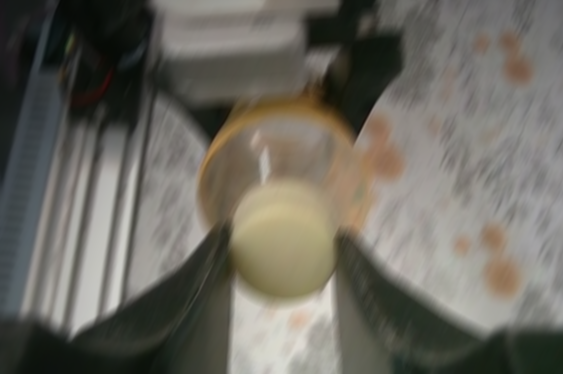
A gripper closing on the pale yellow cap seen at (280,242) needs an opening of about 28 millimeters.
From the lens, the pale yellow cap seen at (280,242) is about 132 millimeters away.
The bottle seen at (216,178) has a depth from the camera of 170 millimeters.
